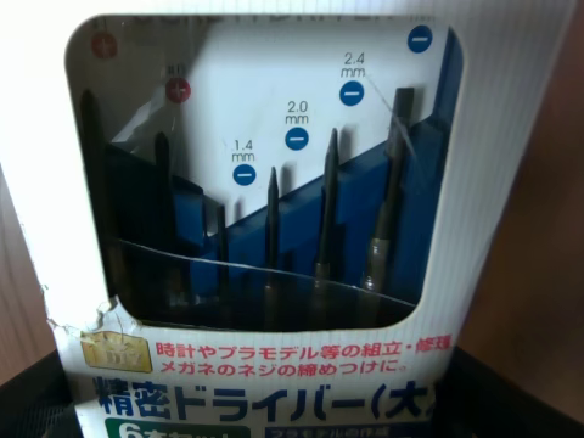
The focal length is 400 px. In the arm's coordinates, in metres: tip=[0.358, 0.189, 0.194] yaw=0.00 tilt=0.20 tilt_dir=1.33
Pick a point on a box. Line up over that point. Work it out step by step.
Box: pixel (299, 352)
Going straight down, the gripper lands at: (253, 362)
Offset right in the picture ≈ 0.007 m
Offset up in the picture ≈ 0.017 m
Picture right, in the arm's axes = (cos(yaw), sin(yaw)) = (cos(0.00), sin(0.00)) = (1.000, 0.000)
Picture up, in the arm's axes = (-sin(yaw), cos(yaw)) = (0.000, 1.000)
Move = offset right * picture right + offset up * picture up = 0.007 * (1.000, 0.000) + 0.017 * (0.000, 1.000) = (0.007, 0.017) m
New position = tip + move = (0.358, 0.189) + (0.007, 0.017) = (0.365, 0.206) m
Length of the move = sqrt(0.007^2 + 0.017^2) = 0.018 m
Lined up to begin with (within 0.02 m)? 0.018 < 0.02, so yes
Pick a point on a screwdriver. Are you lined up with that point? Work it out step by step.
Screwdriver: pixel (332, 156)
Going straight down, the gripper lands at: (253, 362)
Offset right in the picture ≈ 0.014 m
Offset up in the picture ≈ 0.050 m
Picture right, in the arm's axes = (cos(yaw), sin(yaw)) = (cos(0.00), sin(0.00)) = (1.000, 0.000)
Picture up, in the arm's axes = (-sin(yaw), cos(yaw)) = (0.000, 1.000)
Move = offset right * picture right + offset up * picture up = 0.014 * (1.000, 0.000) + 0.050 * (0.000, 1.000) = (0.014, 0.050) m
New position = tip + move = (0.358, 0.189) + (0.014, 0.050) = (0.372, 0.239) m
Length of the move = sqrt(0.014^2 + 0.050^2) = 0.052 m
Lined up (within 0.02 m)? 0.052 >= 0.02, so no
